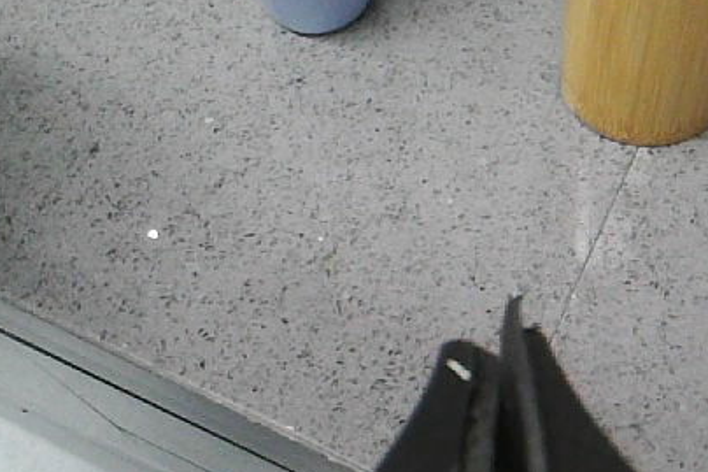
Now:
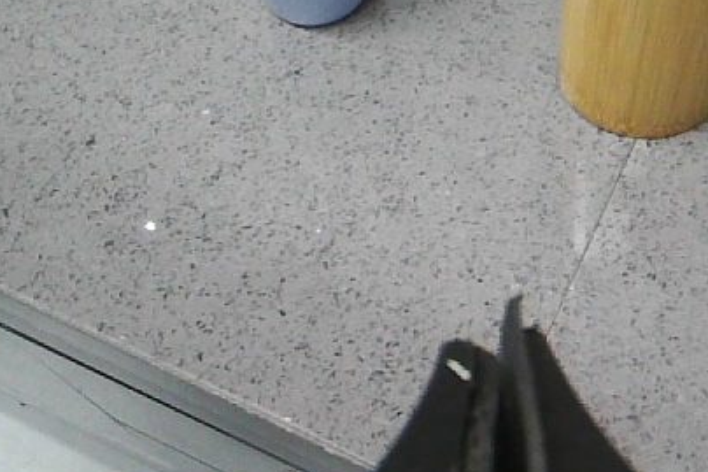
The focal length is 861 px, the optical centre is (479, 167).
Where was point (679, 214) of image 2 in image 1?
[681, 222]
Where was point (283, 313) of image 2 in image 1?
[285, 321]
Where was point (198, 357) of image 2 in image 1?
[201, 365]
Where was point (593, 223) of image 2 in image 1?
[595, 231]
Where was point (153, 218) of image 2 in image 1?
[156, 226]
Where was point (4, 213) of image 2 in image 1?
[7, 221]
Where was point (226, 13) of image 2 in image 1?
[229, 21]
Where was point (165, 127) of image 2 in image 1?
[168, 135]
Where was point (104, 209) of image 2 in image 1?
[107, 217]
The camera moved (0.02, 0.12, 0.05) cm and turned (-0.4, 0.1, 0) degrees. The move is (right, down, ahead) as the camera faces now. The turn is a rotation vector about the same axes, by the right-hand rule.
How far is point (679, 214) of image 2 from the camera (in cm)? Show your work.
In image 1: (681, 222)
Lens distortion: small
With the camera's turn undone = (681, 222) rotated by (0.4, -0.1, 0) degrees = (679, 216)
Shift in y = 216 - 214 = 2 px, too small to triangulate
Depth ~ 36.9 cm
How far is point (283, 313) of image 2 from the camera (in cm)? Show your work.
In image 1: (285, 321)
Lens distortion: small
With the camera's turn undone = (285, 321) rotated by (0.4, -0.1, 0) degrees = (284, 315)
Shift in y = 315 - 313 = 2 px, too small to triangulate
Depth ~ 34.9 cm
